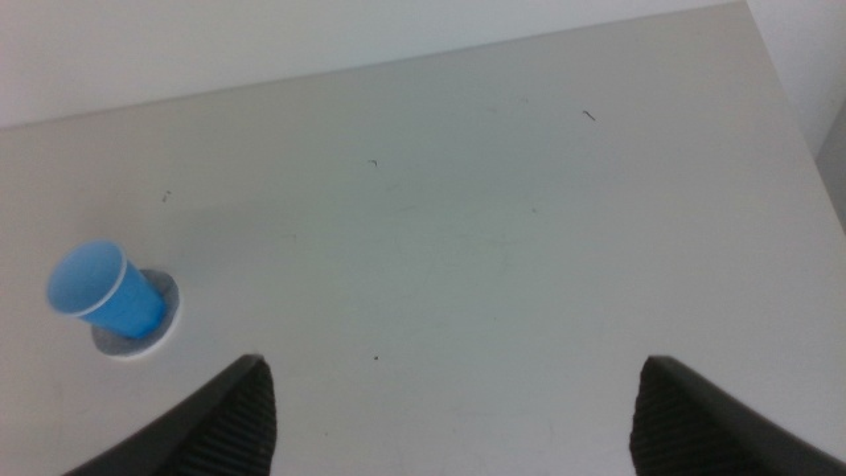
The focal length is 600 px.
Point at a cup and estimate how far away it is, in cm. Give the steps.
Position in the image: (101, 291)
Edges: (95, 326), (123, 250)
Size in pixels = √((123 − 95)² + (326 − 250)²) = 81 px
Real size ≈ 6.6 cm
Depth = focal length × real size ÷ size in pixels = 600 × 6.6 ÷ 81 = 48.9 cm
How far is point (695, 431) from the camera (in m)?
0.094
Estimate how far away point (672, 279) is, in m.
0.465
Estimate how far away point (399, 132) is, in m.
0.614
